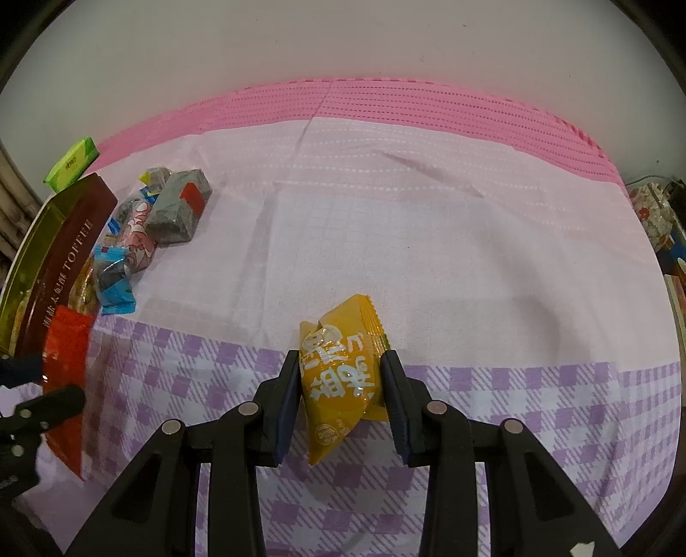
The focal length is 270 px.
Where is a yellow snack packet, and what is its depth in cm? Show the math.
Pixel: (341, 348)
Edge pixels: (302, 382), (380, 375)
Apparent span = √((380 − 302)² + (382 − 375)²) = 78 px
Real span ≈ 3.1 cm
Depth = focal length × real span ÷ apparent span = 270 × 3.1 ÷ 78 = 10.7 cm
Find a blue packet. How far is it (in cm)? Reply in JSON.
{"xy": [124, 300], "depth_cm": 14.6}
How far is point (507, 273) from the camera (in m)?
0.147
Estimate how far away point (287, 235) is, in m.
0.168
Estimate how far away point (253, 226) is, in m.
0.175
